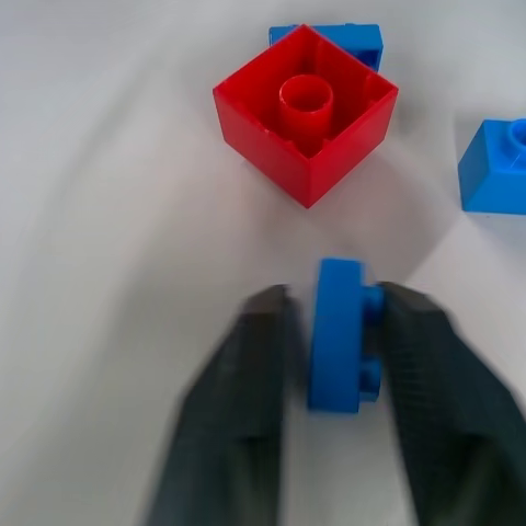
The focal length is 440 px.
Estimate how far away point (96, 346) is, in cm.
10.0
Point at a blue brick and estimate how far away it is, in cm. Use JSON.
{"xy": [343, 377], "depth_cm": 8.5}
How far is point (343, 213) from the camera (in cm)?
11.7
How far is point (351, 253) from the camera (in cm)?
11.2
